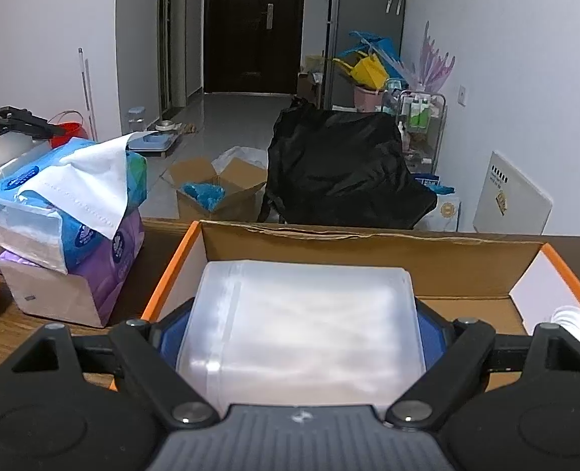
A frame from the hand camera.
> How much distance lies between the translucent white plastic container at [301, 327] and the open cardboard box at [356, 250], point to point, in cm? Format: JSON
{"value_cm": 21}
> From where the camera is, is the translucent white plastic container at [301, 327] the more distant one compared to the open cardboard box at [356, 250]? Format: JSON
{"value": false}
> Guess how far the surface at [181, 225] is from the lens. I need it in cm. Format: JSON
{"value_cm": 44}
> So how far away from us is the surface at [79, 325] in this picture, in cm? Format: JSON
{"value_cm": 29}
> depth from camera for the surface at [104, 72]
I need it in cm. Format: JSON
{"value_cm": 216}
> What distance is there between the surface at [79, 325] and the surface at [208, 138], in cm? Format: JSON
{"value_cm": 281}
> 400 centimeters — is the surface at [443, 150] closer than that to the camera? Format: JSON
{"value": true}
